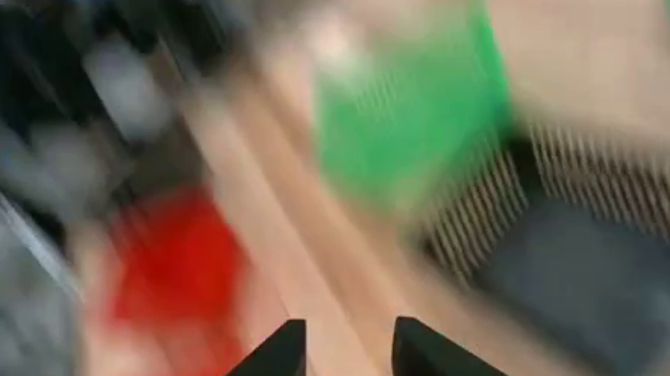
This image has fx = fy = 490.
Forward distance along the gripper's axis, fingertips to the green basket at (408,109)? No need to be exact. about 12 inches
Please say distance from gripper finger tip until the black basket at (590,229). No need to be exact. about 10 inches
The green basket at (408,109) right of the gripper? yes
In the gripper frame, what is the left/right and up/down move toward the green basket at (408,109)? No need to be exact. 3 inches right / 1 inch up
